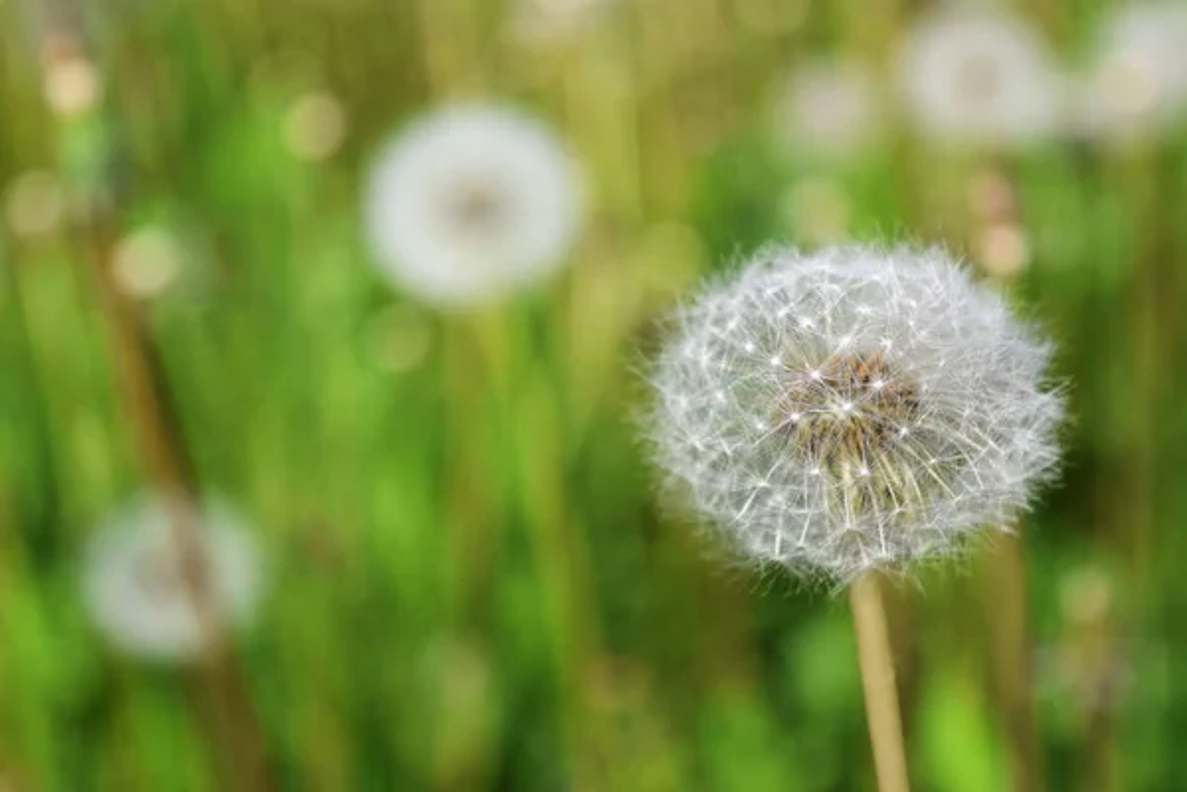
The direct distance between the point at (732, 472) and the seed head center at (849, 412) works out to 1.9 cm.
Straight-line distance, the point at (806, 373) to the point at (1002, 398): 2.1 cm.
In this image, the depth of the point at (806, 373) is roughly 25.0 cm.
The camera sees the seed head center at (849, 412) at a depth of 24.5 cm.
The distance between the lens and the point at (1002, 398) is 25.0 cm.
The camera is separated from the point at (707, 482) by 26.3 cm.
